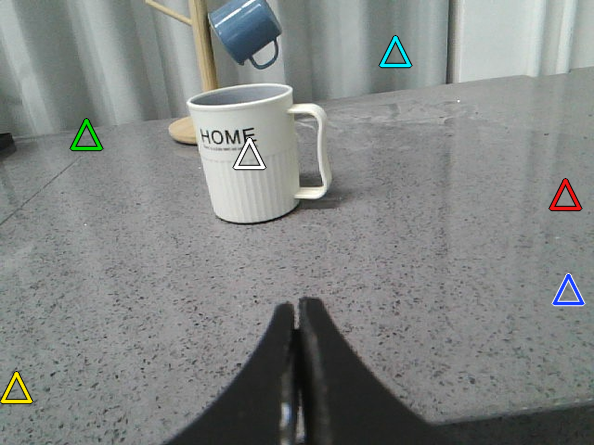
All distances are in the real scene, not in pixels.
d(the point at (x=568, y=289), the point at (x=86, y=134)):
67.6 centimeters
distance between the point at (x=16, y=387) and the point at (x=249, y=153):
20.1 centimeters
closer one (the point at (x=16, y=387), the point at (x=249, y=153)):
The point at (x=16, y=387)
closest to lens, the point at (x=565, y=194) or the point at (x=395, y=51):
The point at (x=565, y=194)
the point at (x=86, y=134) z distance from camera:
71.0 centimeters
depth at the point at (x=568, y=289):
25.4 centimeters
